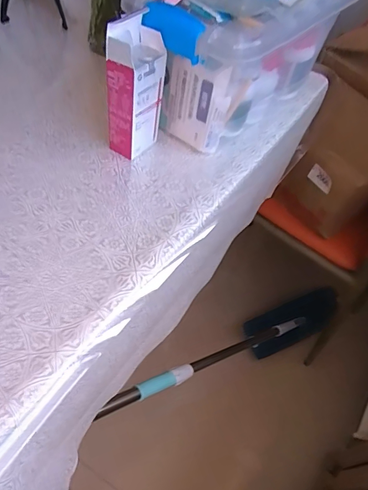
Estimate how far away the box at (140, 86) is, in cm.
47.4
